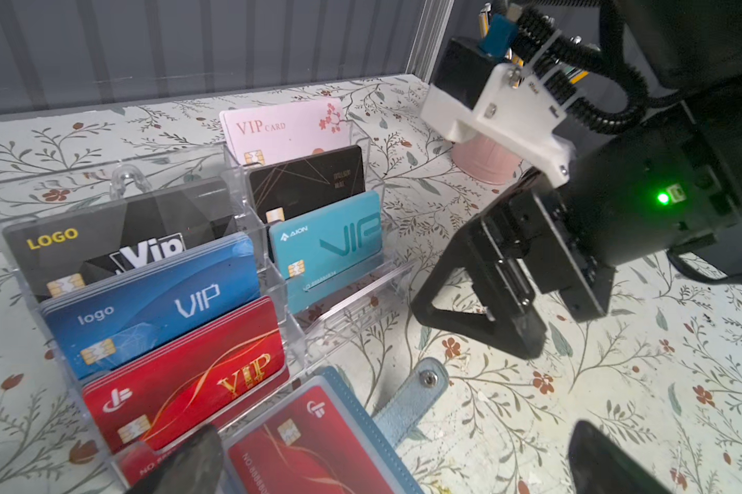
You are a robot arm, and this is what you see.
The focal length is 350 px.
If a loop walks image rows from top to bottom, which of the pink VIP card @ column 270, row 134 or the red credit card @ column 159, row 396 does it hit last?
The red credit card

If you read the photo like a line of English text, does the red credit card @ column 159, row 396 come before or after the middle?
Before

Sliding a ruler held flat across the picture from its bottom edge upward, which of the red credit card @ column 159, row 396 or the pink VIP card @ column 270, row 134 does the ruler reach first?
The red credit card

